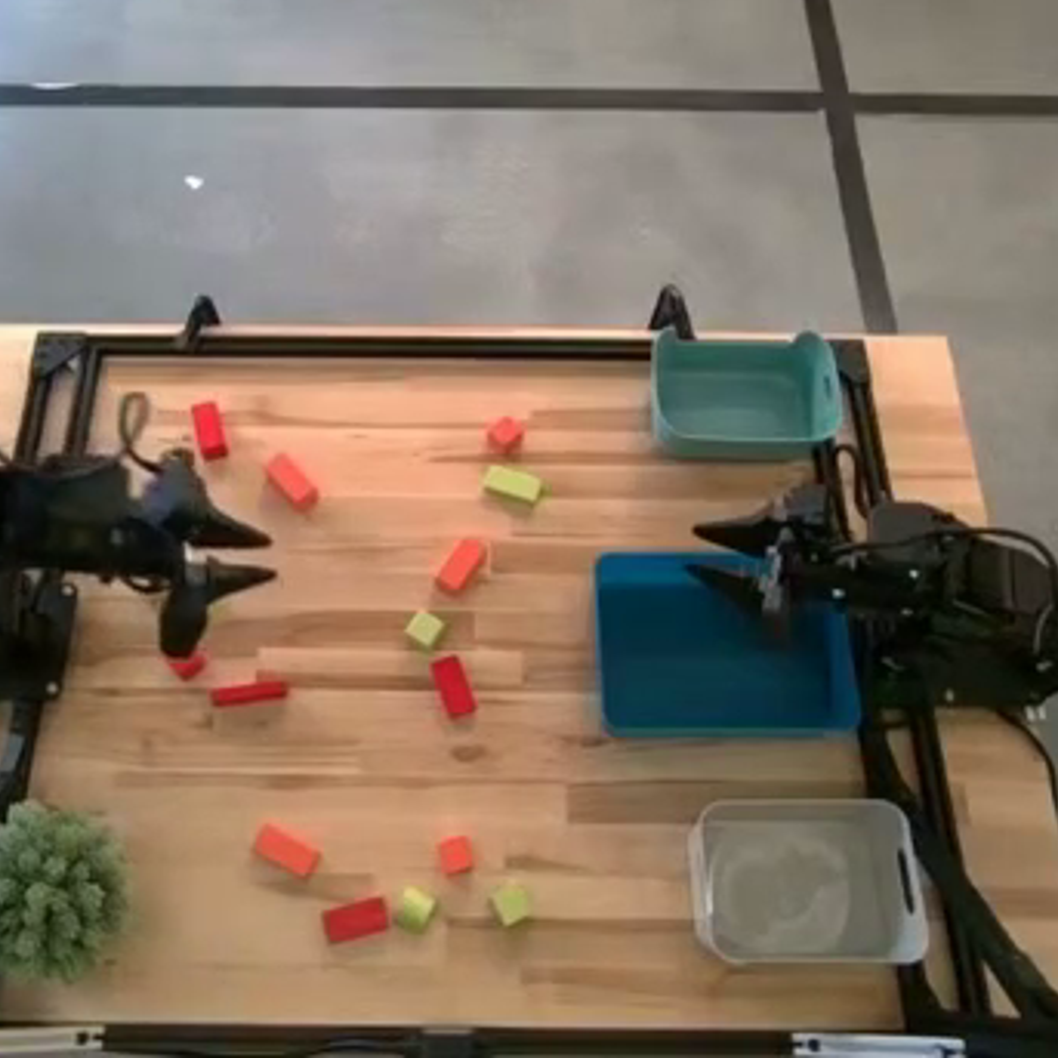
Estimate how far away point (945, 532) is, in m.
0.783
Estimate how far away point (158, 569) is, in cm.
81.8
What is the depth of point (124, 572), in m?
0.811
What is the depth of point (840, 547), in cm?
87.5
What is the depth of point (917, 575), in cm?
79.3
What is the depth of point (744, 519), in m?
0.938
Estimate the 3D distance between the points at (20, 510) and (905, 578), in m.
0.705
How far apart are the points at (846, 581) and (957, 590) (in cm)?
8.7
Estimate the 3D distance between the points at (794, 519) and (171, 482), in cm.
52.5
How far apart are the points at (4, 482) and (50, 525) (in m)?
0.083
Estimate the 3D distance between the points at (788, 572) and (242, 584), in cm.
48.6
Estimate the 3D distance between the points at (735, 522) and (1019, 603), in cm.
24.3
